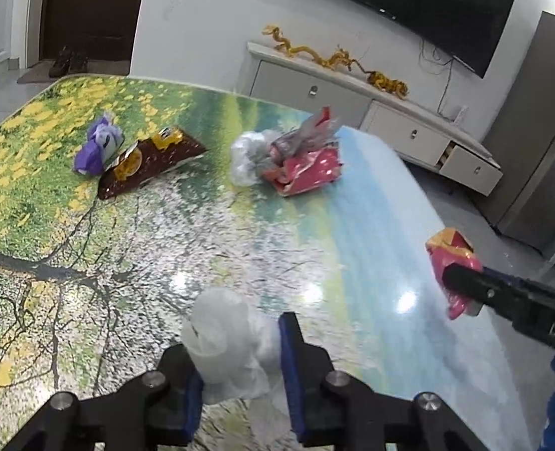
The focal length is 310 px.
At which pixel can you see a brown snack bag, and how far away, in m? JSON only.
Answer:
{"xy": [151, 161], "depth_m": 0.234}

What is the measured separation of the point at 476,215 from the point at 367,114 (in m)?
1.116

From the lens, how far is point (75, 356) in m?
0.126

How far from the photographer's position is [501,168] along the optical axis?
1744 mm

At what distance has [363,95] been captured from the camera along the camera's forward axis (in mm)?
1375

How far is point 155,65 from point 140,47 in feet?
0.452

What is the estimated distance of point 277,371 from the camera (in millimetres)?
97

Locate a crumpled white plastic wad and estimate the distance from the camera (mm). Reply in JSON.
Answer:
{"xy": [221, 344], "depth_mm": 87}

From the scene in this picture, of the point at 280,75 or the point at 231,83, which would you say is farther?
the point at 231,83

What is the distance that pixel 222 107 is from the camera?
0.412m

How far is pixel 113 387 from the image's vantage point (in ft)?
0.402

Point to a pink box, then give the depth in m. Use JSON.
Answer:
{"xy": [307, 168], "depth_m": 0.283}

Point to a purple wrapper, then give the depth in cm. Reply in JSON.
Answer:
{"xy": [98, 148], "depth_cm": 21.8}

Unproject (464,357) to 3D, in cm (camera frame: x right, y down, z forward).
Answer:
(16.8, 11.2, 21.7)

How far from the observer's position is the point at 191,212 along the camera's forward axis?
0.237m

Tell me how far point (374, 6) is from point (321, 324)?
1.676m

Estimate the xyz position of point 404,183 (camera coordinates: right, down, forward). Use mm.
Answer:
(191, -64, 429)

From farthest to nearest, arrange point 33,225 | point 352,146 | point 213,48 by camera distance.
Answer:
1. point 213,48
2. point 352,146
3. point 33,225

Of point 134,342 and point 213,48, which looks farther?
point 213,48

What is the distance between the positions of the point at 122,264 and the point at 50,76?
206.4 cm

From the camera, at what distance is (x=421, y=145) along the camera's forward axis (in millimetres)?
1592

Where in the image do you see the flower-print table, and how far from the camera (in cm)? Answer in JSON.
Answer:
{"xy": [50, 228], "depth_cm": 17.6}
